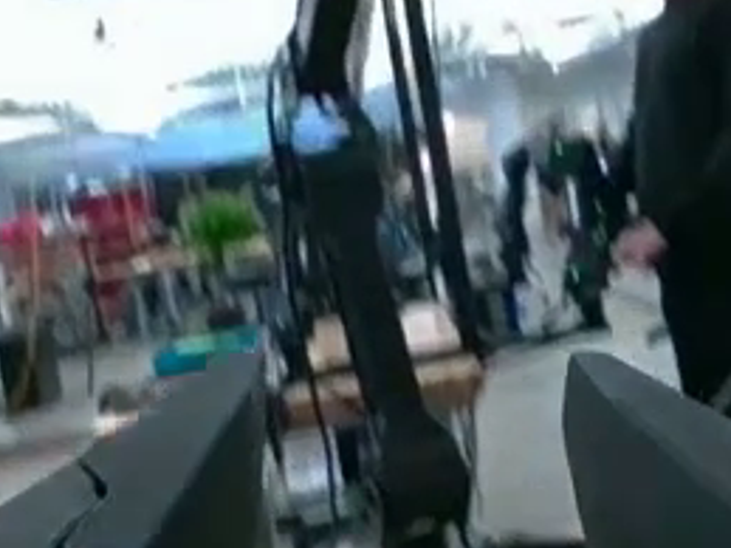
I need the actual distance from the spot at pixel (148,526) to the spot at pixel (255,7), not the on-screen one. 481 centimetres.
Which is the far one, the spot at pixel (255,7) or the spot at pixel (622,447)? The spot at pixel (255,7).
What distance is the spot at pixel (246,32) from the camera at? 465 centimetres.
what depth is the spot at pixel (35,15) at 460 centimetres.
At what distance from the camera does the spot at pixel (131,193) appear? 474 centimetres.
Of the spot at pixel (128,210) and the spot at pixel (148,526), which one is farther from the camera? The spot at pixel (128,210).
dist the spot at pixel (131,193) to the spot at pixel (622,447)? 483 centimetres.
